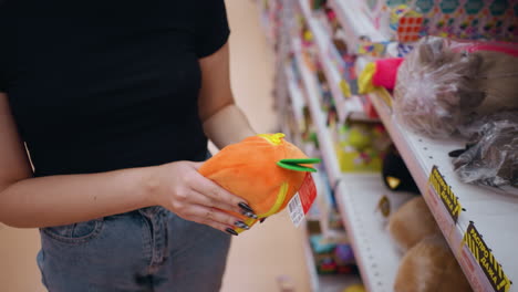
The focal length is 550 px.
the plush toy at x=260, y=173 span across ... 17 centimeters
closest between the brown plush toy at x=412, y=223 and the plush toy at x=260, y=173 ... the plush toy
